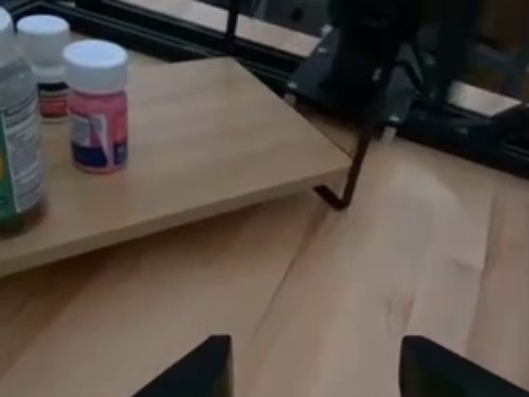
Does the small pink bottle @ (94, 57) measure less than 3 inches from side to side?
Yes.
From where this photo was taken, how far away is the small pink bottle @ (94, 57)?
34.2 centimetres.
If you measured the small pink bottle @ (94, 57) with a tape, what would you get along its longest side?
8.1 centimetres.
